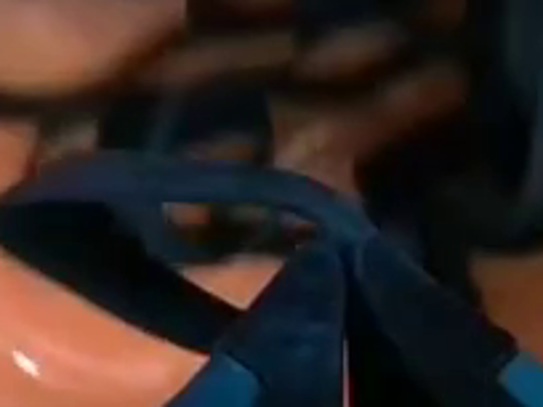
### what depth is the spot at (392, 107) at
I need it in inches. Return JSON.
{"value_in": 8.2}

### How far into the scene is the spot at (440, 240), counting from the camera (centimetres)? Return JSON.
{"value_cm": 21.4}

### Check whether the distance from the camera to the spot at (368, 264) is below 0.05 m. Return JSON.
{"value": false}

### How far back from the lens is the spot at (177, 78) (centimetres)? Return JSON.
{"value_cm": 20.4}

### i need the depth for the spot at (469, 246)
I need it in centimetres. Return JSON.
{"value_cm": 21.5}

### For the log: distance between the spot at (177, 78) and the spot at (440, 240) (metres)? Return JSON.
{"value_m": 0.075}

